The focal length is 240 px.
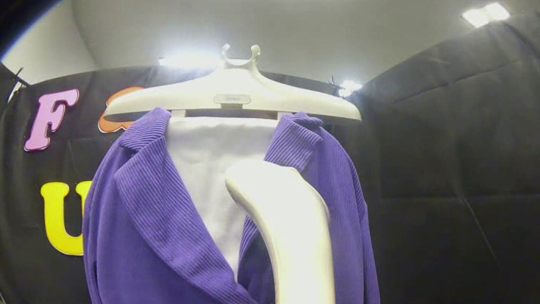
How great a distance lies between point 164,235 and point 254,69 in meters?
0.27

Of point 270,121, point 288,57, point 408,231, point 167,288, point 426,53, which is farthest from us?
point 288,57

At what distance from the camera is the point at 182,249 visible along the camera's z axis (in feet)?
0.62

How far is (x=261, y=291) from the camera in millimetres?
196

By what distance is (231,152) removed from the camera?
26.8cm

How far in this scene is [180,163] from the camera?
250 mm

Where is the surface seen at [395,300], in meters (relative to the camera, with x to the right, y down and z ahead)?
(0.387, 0.515, 0.535)

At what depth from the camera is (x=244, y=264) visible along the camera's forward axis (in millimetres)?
204

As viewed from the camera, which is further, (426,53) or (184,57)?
(184,57)

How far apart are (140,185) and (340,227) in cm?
21.4

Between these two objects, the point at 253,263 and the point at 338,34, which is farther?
the point at 338,34

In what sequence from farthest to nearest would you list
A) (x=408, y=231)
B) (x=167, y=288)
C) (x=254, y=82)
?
(x=408, y=231), (x=254, y=82), (x=167, y=288)

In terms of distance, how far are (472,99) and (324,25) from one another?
1.80 metres

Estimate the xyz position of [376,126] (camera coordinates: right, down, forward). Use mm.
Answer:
(401, -127, 870)

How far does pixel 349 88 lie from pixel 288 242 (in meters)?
1.22

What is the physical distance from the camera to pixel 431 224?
520 millimetres

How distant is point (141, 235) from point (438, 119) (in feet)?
2.49

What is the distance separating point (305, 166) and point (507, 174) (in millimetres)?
492

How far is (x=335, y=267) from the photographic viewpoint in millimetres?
224

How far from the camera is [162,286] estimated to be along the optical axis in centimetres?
18.1

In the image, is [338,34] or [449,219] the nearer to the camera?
[449,219]

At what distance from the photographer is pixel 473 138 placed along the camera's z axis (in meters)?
0.46

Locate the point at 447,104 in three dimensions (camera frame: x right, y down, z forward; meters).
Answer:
(0.499, -0.198, 0.559)
